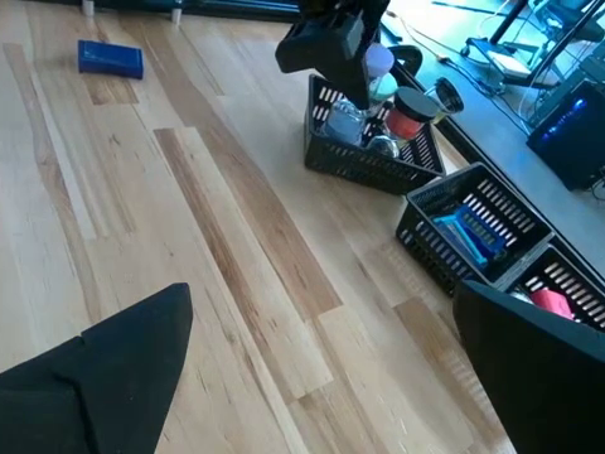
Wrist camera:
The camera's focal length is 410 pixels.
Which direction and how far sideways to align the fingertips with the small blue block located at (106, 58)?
left by 20.3 cm

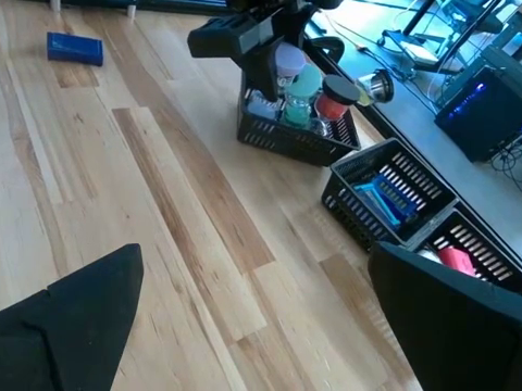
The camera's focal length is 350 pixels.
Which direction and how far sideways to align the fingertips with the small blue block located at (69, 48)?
left by 20.2 cm

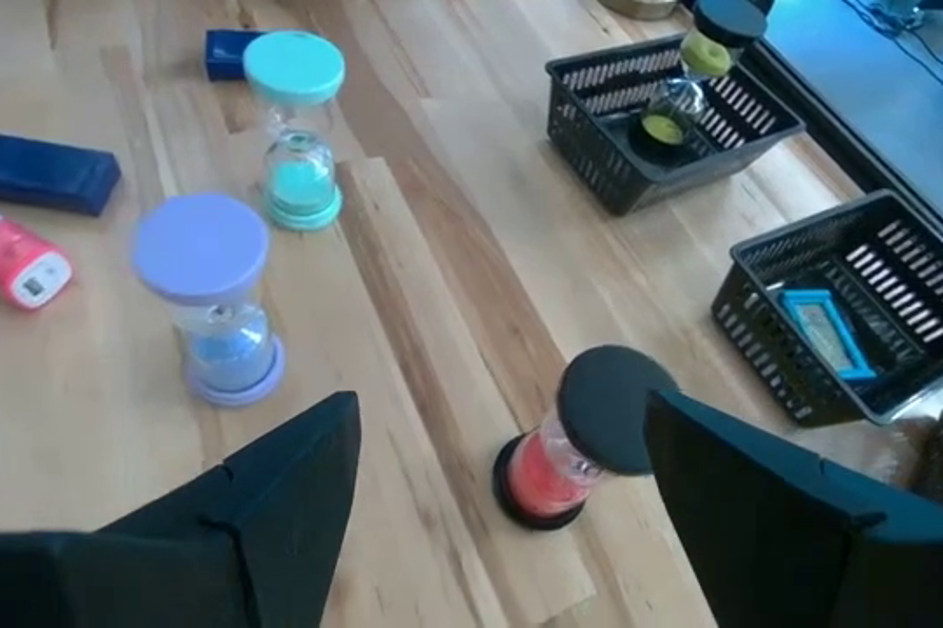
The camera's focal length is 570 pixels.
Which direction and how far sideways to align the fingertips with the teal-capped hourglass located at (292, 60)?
left by 8.8 cm

